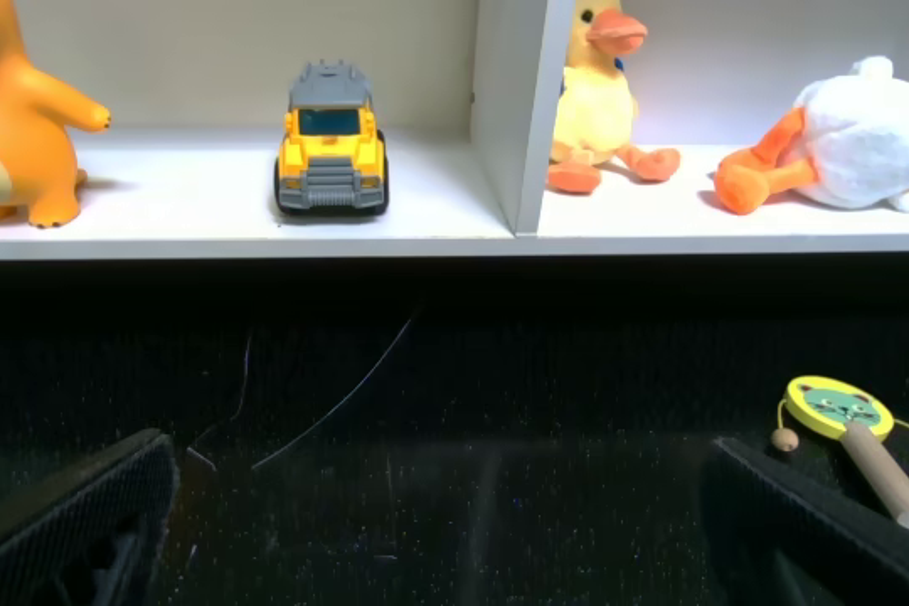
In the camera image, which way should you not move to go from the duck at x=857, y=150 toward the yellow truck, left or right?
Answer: Right
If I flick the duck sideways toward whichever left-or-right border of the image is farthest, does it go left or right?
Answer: Left
